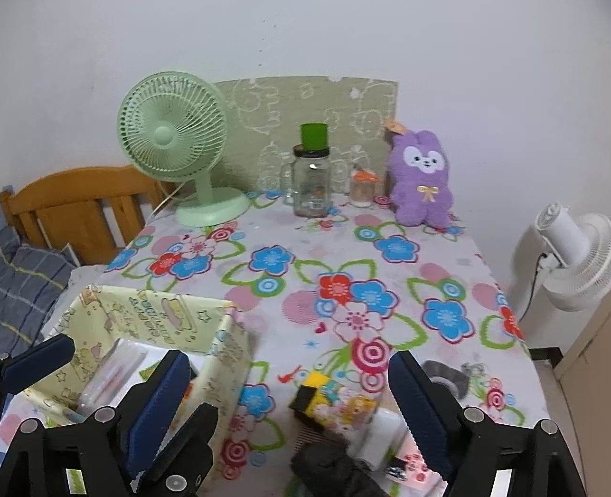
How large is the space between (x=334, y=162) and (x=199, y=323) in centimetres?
52.3

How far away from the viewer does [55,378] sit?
19.7 centimetres

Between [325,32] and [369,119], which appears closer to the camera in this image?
[325,32]

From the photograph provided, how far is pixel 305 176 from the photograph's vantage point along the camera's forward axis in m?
0.553

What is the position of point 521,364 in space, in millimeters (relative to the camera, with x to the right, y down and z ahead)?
(290, 143, 285)

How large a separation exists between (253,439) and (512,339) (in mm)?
359

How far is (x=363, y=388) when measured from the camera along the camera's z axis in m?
0.283

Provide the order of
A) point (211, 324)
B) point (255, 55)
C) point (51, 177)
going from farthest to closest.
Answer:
point (51, 177) → point (255, 55) → point (211, 324)

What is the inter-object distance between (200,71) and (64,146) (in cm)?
53.8

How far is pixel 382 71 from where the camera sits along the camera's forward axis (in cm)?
54.4

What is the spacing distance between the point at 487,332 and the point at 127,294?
45.2 centimetres

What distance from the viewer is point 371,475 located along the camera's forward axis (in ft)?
0.654

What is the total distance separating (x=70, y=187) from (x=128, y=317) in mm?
756

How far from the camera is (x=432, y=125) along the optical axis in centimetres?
59.4

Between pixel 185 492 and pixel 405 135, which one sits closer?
pixel 185 492

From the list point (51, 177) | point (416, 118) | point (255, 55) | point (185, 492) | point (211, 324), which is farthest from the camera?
point (51, 177)

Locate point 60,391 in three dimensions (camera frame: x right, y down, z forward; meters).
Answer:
(-0.260, 0.145, 0.200)

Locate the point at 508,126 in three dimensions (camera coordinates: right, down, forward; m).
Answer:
(0.506, -0.316, 0.553)

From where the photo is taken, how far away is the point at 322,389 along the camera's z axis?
10.17 inches

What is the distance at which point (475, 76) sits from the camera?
1.664 ft

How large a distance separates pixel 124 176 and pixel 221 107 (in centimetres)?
43.6

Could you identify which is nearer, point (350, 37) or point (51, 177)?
point (350, 37)

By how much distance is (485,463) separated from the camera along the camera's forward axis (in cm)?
4.8
